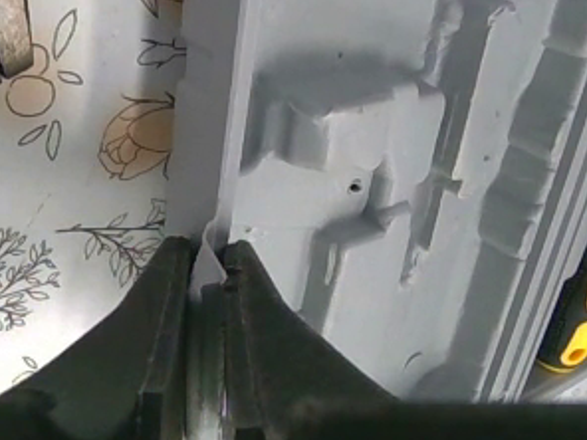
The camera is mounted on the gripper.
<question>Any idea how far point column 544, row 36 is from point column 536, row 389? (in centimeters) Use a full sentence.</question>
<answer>The actual distance between point column 544, row 36 and point column 536, row 389 is close to 14.6 cm.</answer>
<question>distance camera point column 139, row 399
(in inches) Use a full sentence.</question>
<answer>From the viewpoint of this photo, point column 139, row 399 is 3.0 in away.</answer>
